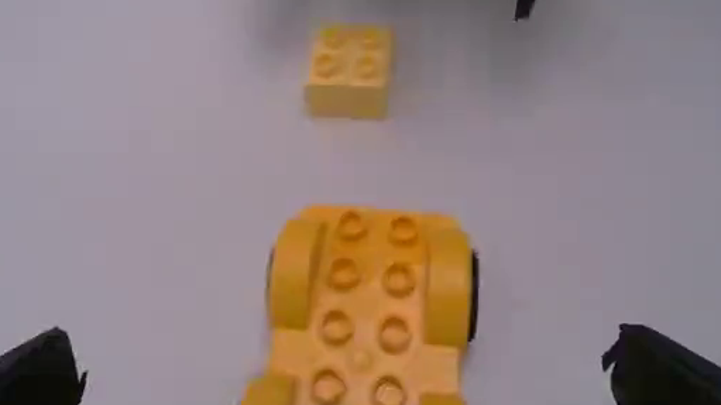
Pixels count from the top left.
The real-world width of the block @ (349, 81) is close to three centimetres.
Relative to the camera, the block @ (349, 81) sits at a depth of twenty-one centimetres.
